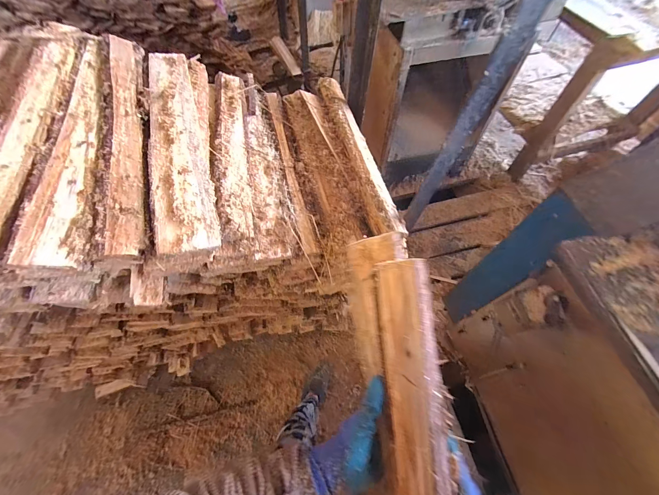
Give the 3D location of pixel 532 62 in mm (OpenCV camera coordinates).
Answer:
(1255, -1142, 1719)

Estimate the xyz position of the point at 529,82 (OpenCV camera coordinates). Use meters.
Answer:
(1.197, -0.988, 1.665)

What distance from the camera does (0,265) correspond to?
37.7 centimetres

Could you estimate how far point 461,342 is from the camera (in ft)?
3.478

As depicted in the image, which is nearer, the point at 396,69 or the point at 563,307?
the point at 563,307

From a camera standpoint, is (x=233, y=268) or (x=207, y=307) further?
(x=207, y=307)

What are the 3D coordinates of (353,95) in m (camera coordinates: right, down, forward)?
(0.064, -0.409, 0.747)

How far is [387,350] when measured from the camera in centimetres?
35.9

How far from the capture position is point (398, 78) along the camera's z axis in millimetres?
998

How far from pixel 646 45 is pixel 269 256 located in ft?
4.751

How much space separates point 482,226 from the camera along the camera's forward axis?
1467 millimetres

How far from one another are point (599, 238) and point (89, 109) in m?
0.929

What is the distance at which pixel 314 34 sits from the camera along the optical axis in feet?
7.577

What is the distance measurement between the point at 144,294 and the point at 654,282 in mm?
819

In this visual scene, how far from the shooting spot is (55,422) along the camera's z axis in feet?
3.730

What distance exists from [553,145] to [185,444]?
6.994 feet

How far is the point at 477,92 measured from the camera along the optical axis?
345mm

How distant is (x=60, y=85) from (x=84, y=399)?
130.1 centimetres

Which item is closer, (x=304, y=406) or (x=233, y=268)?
(x=233, y=268)

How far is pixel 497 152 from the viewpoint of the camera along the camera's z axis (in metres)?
1.740

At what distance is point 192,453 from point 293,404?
431 mm

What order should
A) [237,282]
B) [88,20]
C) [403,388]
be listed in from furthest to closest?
[88,20] > [237,282] > [403,388]

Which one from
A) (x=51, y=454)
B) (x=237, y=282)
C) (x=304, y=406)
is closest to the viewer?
(x=237, y=282)
